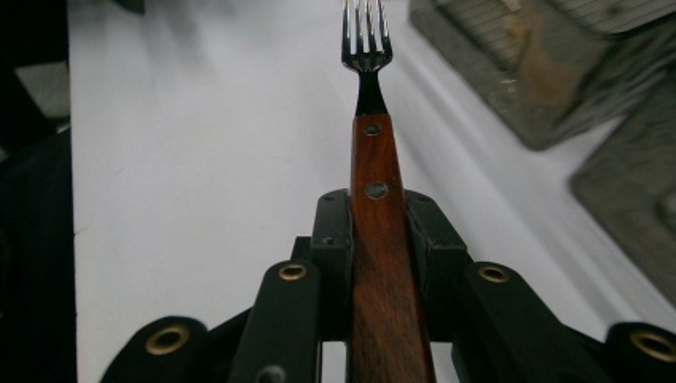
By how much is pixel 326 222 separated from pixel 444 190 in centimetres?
12.4

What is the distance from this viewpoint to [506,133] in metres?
0.206

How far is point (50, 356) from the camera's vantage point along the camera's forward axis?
0.226m

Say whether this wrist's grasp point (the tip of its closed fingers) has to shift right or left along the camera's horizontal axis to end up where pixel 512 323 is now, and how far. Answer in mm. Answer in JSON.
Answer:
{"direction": "right", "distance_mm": 19}

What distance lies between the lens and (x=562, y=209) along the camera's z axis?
179 mm

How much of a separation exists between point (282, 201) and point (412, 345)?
14.7cm

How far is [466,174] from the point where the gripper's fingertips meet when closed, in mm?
106

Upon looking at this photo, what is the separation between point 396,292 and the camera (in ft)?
0.235

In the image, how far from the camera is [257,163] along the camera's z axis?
0.218 m

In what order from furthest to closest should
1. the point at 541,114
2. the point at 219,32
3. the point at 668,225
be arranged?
the point at 219,32
the point at 541,114
the point at 668,225

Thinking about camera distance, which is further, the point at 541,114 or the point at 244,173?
the point at 244,173

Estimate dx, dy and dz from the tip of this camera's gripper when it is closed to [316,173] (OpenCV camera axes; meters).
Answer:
(-0.022, -0.018, 0.096)

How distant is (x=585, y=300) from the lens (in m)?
0.156

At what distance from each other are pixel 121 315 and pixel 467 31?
0.251 metres

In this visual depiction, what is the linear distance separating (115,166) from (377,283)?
8.86 inches

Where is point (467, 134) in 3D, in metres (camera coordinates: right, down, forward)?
(0.078, -0.034, 0.208)

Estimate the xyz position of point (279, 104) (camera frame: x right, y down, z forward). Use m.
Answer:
(-0.040, -0.060, 0.241)

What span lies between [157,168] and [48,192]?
10.9cm

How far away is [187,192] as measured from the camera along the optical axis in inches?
8.39

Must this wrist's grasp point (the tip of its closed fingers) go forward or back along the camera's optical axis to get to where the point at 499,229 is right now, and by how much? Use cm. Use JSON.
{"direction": "forward", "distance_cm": 6.5}

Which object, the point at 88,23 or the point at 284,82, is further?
the point at 88,23

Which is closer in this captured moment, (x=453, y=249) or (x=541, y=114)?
(x=453, y=249)

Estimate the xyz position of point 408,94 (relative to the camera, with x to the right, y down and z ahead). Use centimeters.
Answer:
(4.7, -6.4, 23.1)

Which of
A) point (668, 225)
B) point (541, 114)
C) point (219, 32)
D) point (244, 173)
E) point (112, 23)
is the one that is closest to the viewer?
point (668, 225)

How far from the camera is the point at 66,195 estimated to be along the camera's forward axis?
25.6 centimetres

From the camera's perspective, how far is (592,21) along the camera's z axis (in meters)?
0.136

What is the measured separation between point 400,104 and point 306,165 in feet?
0.244
